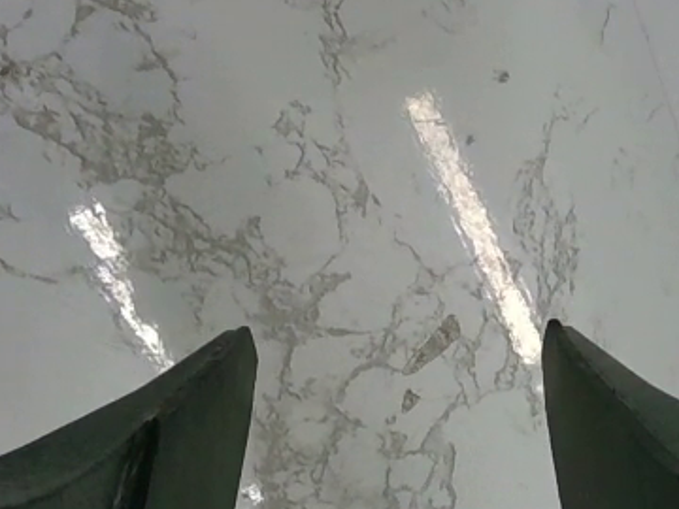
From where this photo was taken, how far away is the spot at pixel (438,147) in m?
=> 0.238 m
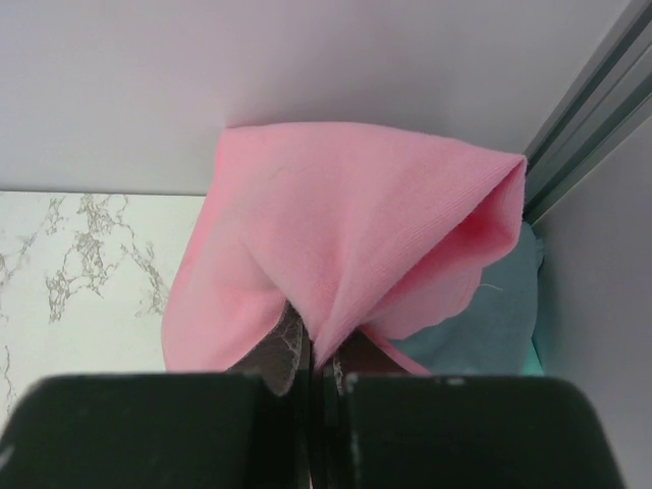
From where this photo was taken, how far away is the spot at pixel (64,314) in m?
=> 0.387 m
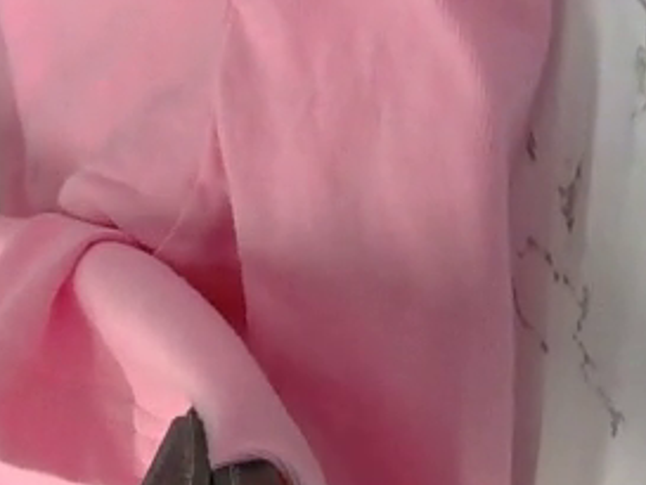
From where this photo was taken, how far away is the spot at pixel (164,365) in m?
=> 0.155 m
